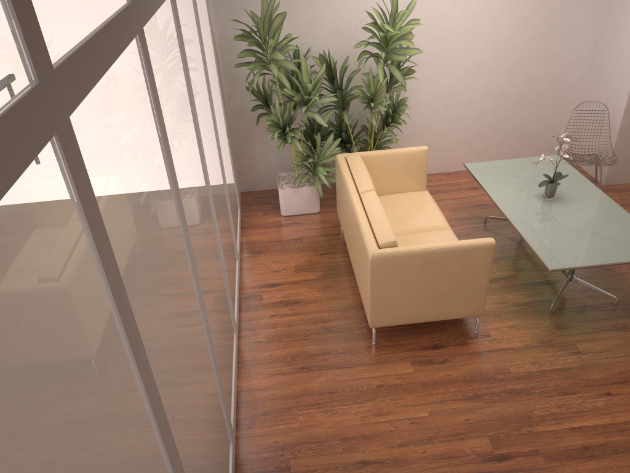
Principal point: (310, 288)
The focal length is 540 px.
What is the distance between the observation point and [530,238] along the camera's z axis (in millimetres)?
4093

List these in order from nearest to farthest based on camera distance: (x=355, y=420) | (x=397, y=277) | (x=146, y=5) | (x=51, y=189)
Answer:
(x=51, y=189) < (x=146, y=5) < (x=355, y=420) < (x=397, y=277)

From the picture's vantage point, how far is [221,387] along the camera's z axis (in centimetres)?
303

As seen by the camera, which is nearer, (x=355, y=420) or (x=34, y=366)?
(x=34, y=366)

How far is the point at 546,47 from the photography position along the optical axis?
18.7ft

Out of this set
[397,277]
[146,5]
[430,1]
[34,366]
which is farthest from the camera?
[430,1]

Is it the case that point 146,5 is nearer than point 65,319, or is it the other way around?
point 65,319

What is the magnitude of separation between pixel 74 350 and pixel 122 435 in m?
0.33

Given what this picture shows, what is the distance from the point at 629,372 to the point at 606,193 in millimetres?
2798

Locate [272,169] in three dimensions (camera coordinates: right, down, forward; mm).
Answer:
(-436, -1373, 6206)

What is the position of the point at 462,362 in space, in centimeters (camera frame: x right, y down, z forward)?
(108, 52, 386)

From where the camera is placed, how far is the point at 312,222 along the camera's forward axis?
5.65 metres

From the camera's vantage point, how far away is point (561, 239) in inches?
160

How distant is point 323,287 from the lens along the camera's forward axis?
4698 millimetres

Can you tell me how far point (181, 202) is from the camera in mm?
2403

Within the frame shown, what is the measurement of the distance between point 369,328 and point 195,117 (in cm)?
202

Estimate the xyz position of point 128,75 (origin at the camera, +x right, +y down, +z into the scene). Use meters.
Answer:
(-0.59, -0.69, 1.76)

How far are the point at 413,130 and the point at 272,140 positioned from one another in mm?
1585

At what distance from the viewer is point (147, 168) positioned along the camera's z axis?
188 centimetres

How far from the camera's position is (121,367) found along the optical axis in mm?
1379

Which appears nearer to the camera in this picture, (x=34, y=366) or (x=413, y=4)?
(x=34, y=366)

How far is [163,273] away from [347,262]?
317 centimetres

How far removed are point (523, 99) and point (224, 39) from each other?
3.29 meters
